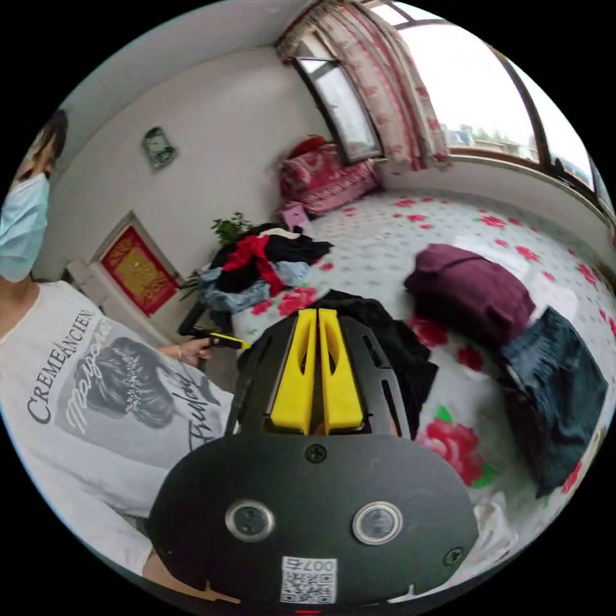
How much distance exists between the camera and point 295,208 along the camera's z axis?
177.1cm

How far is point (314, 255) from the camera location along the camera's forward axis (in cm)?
117.5

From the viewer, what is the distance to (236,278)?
1.139m

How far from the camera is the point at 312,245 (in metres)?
1.233

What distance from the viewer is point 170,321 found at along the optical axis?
7.834 feet

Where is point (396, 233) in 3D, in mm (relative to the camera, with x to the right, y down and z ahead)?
(593, -549, 1073)

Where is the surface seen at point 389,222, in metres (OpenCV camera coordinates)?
(0.624, -0.703, 1.210)

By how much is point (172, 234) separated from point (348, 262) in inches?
86.85

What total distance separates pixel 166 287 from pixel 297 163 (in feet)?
7.965

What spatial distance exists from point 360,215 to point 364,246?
683mm

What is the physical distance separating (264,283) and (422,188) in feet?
6.406

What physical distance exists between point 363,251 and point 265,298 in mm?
660

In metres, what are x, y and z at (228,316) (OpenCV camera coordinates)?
(-0.574, 0.019, 1.198)

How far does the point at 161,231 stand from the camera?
65.57 inches

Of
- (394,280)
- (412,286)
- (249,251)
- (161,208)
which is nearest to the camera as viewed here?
(412,286)

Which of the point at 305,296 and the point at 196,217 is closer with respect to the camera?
the point at 305,296

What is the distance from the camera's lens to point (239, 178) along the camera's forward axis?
1.733 m

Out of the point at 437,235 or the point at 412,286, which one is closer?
the point at 412,286

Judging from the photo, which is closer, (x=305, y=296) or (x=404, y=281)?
(x=404, y=281)

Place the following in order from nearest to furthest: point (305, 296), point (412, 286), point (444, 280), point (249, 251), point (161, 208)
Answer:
point (444, 280), point (412, 286), point (305, 296), point (249, 251), point (161, 208)

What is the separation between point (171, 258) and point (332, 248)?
211.6cm

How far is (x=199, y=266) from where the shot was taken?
207.9cm

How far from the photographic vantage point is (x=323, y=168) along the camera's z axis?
159.5 centimetres
